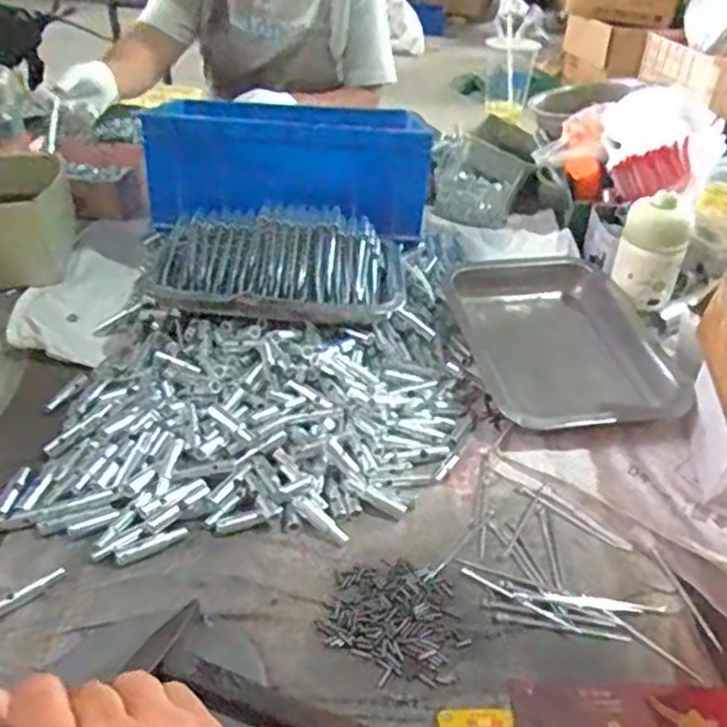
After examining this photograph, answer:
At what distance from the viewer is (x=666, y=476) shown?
0.58 meters

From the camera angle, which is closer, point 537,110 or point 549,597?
point 549,597

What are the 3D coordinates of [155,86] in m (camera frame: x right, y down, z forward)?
(-0.389, -0.519, 1.355)

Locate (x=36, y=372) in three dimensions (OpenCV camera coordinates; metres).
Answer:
(-0.304, 0.010, 0.663)

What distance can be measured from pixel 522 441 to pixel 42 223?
55.4cm

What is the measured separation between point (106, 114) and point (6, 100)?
32.5cm

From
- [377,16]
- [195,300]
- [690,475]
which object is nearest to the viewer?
[690,475]

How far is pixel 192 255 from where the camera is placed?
70.4 centimetres

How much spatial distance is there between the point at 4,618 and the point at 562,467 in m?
0.43

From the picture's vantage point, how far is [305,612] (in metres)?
0.46

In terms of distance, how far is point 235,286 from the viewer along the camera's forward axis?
68.9cm

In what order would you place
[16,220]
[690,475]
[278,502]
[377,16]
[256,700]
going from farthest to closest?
[377,16] > [16,220] > [690,475] > [278,502] > [256,700]

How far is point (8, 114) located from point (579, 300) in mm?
711

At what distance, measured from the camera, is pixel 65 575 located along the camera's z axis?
47.2cm

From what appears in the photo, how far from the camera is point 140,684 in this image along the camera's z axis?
1.040ft

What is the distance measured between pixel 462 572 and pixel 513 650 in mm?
68

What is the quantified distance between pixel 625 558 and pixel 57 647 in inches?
15.49

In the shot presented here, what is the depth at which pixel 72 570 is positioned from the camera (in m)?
0.47

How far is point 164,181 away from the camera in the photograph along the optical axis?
0.81 m

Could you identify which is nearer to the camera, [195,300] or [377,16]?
[195,300]

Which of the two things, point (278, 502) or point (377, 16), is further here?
point (377, 16)

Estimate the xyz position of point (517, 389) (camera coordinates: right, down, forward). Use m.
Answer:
(0.151, 0.026, 0.675)

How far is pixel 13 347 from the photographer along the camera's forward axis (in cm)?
66.3
